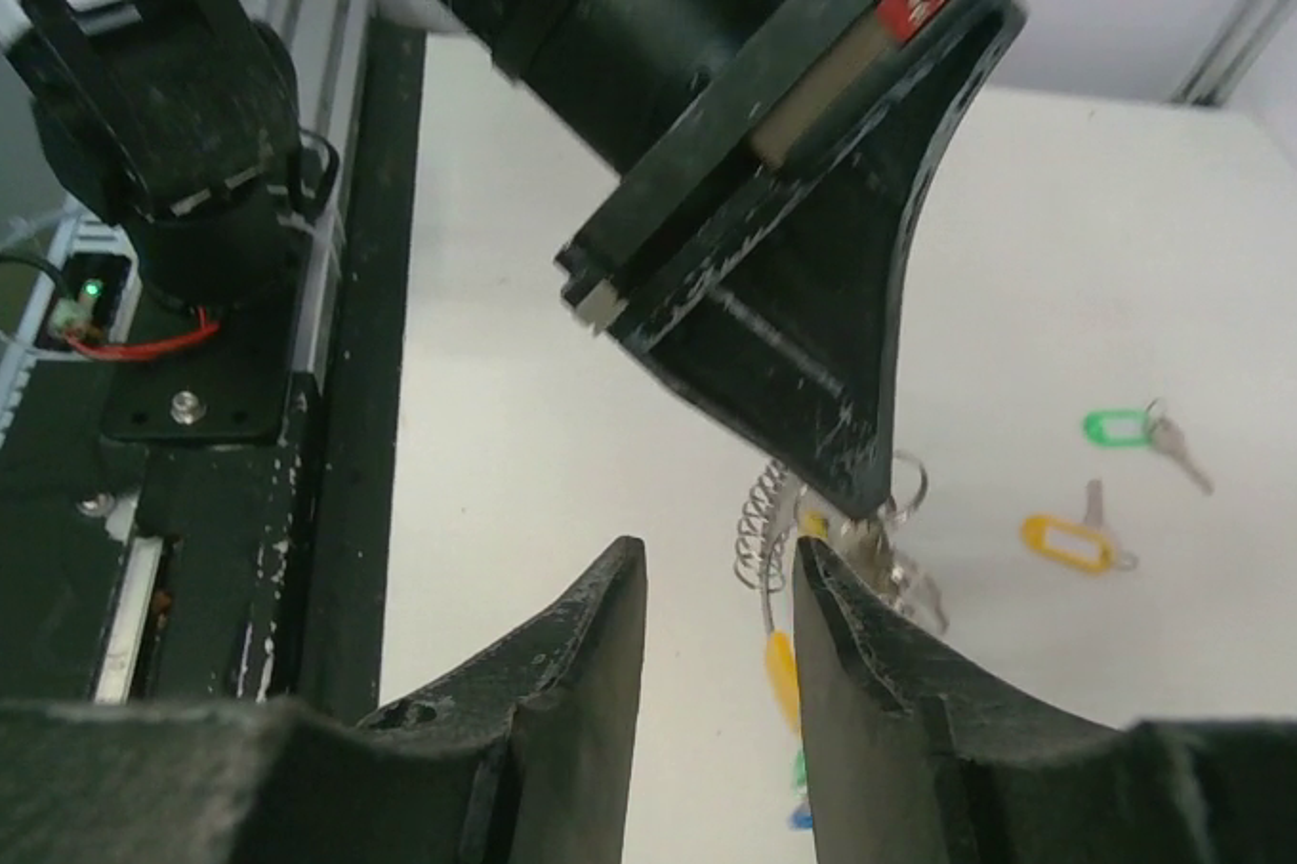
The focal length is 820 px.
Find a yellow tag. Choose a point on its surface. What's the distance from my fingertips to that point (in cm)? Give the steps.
Where the fingertips would meet: at (717, 552), depth ≈ 14.9 cm
Yellow tag: at (1067, 542), depth ≈ 43.1 cm
Ahead = object depth - fingertip depth = 43.1 - 14.9 = 28.2 cm
Right of the fingertips ≈ 18.0 cm
Down from the fingertips ≈ 2.7 cm
Straight-line distance = √(ahead² + right² + down²) = √(28.2² + 18.0² + 2.7²) = 33.6 cm
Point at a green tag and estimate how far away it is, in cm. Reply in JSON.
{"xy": [1116, 428], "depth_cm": 48.5}
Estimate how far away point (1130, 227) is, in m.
0.597
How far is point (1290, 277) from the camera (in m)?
0.603
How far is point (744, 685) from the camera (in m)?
0.356
